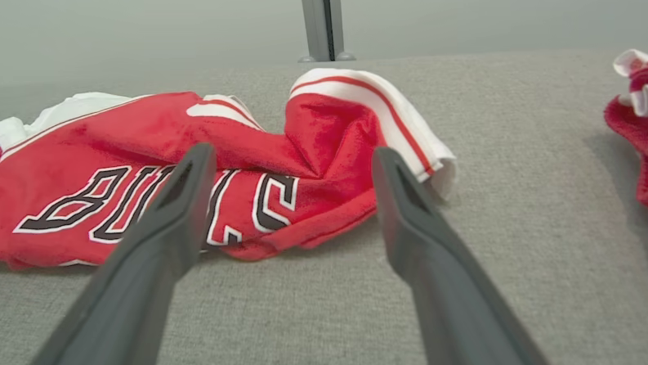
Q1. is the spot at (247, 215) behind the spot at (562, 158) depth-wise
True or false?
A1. false

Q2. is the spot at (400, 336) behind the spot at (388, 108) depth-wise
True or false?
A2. false

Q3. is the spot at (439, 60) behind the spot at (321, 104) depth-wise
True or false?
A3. true

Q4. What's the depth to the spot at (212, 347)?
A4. Roughly 182mm from the viewpoint.

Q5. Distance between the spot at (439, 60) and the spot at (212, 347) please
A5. approx 328mm

